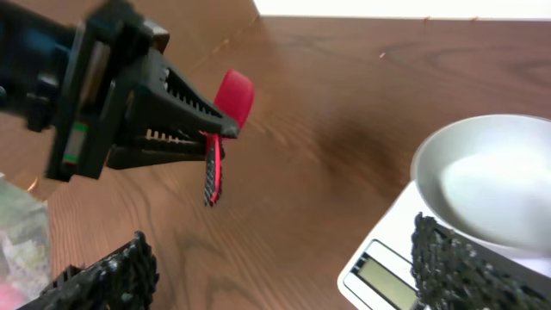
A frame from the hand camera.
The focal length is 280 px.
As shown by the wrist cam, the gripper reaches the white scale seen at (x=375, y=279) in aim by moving down.
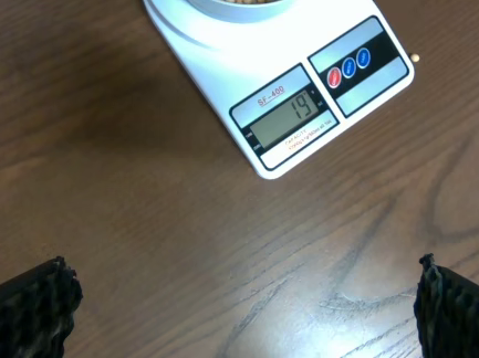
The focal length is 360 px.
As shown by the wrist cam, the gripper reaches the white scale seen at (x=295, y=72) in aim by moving up.
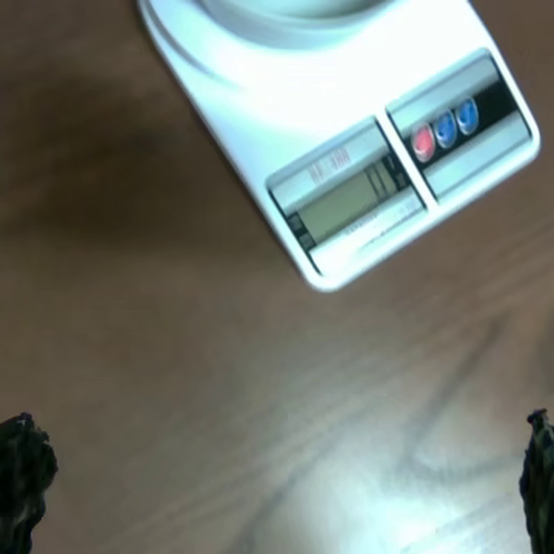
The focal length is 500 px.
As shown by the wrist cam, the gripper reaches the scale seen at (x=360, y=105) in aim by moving up.
